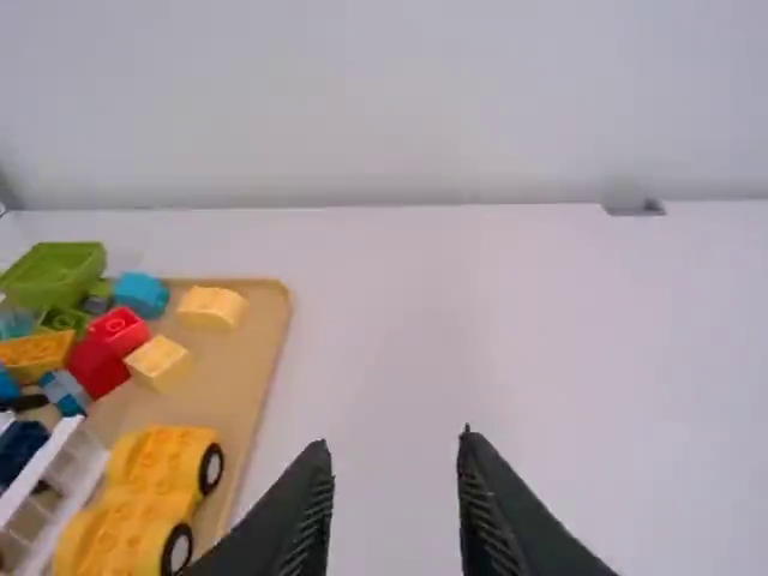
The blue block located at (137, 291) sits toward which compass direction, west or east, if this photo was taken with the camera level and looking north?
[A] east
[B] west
[B]
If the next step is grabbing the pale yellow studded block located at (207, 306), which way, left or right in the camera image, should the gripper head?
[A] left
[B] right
[A]
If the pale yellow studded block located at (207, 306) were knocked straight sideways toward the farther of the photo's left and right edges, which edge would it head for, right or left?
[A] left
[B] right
[B]
